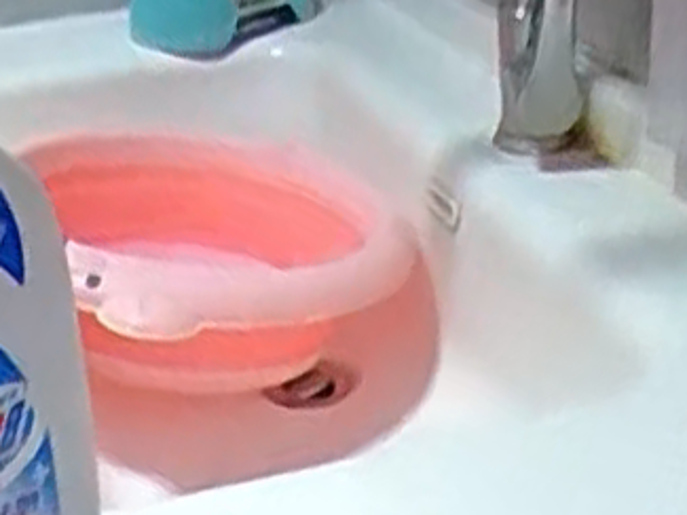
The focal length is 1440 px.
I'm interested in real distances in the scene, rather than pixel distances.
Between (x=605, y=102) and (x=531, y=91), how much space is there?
8.8 centimetres

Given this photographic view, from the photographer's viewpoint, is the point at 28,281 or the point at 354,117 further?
the point at 354,117

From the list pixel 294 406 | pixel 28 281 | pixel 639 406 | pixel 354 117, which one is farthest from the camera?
pixel 354 117

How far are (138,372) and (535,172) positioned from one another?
274 millimetres

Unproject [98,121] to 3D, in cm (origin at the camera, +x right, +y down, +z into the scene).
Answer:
(-19.5, -10.8, 113.5)

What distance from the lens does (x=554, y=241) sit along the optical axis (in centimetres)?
84.4

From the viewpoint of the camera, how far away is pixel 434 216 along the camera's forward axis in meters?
0.935

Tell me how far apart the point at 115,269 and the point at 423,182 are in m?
0.239

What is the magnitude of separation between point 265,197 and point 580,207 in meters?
0.280

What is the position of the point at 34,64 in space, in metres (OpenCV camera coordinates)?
(-0.254, -0.160, 1.175)

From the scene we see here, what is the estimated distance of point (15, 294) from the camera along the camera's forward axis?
482 millimetres

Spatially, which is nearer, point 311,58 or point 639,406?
point 639,406

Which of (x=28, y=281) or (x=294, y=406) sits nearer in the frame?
(x=28, y=281)

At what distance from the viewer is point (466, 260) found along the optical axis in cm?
90.1

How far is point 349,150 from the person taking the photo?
1061 millimetres

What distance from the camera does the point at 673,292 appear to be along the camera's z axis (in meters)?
0.721

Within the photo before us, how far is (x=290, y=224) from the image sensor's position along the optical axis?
1.007 m

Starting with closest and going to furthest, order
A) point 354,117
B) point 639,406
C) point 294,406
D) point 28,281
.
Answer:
point 28,281, point 639,406, point 294,406, point 354,117

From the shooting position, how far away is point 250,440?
37.10 inches

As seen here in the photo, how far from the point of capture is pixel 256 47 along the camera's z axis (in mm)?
1221

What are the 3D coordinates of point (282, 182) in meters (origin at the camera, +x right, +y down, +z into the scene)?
(-0.046, -0.056, 1.064)

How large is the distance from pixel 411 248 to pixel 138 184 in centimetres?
23.7

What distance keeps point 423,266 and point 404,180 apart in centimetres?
7.0
